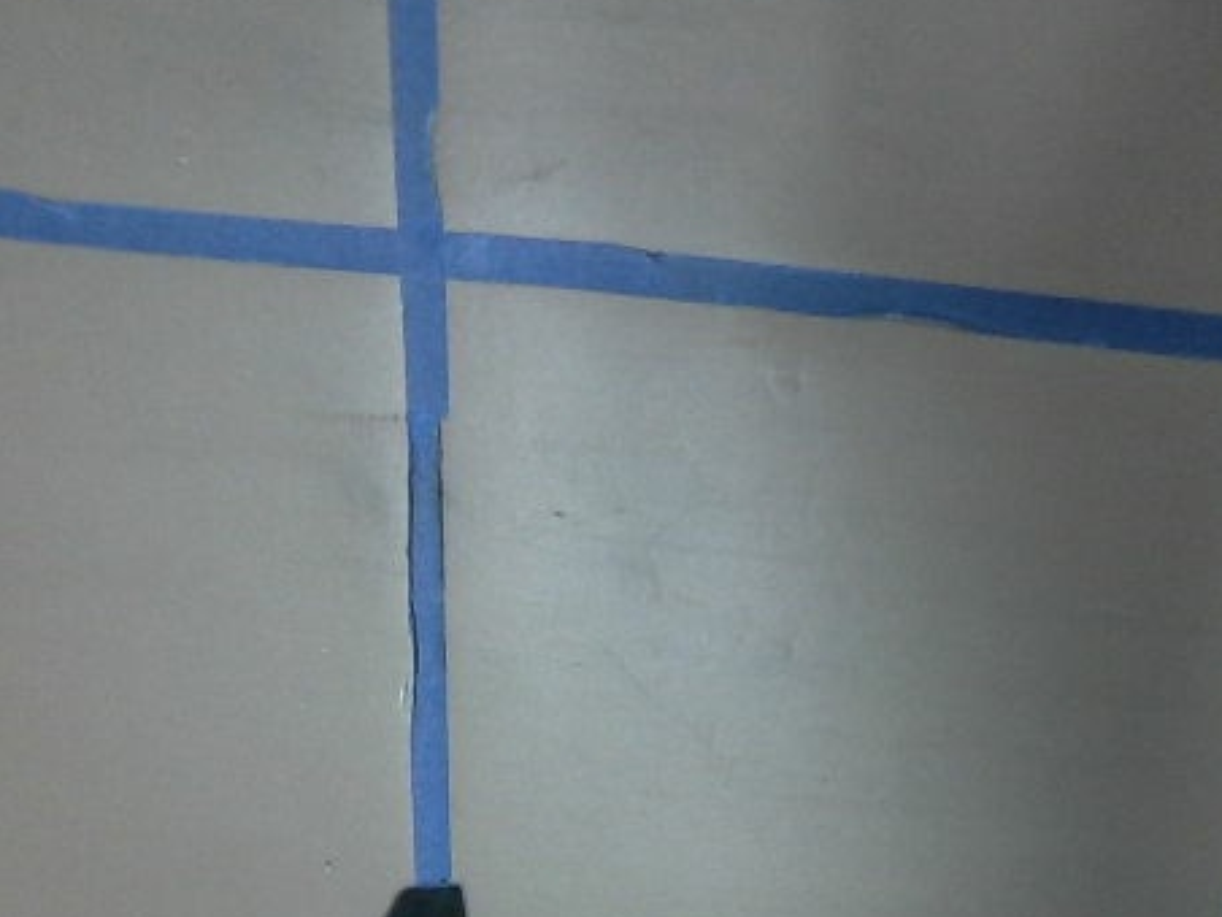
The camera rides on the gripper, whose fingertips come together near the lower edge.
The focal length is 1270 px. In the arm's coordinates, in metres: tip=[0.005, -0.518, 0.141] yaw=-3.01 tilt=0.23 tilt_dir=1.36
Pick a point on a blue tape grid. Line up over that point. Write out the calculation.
Blue tape grid: at (412, 250)
Spot straight below the gripper: (865, 513)
Gap right in the picture ≈ -0.098 m
Gap up in the picture ≈ 0.060 m
Picture right, in the arm's axes = (cos(yaw), sin(yaw)) = (cos(-3.01), sin(-3.01)) = (-0.991, -0.131)
Picture up, in the arm's axes = (-sin(yaw), cos(yaw)) = (0.131, -0.991)
Move = gap right × picture right + gap up × picture up = -0.098 × (-0.991, -0.131) + 0.060 × (0.131, -0.991) = (0.105, -0.047) m
Goal = tip + move = (0.005, -0.518) + (0.105, -0.047) = (0.110, -0.565) m
Length of the move = √(0.105² + (-0.047)²) = 0.115 m
Lined up already (within 0.02 m)? 0.115 ≥ 0.02, so no
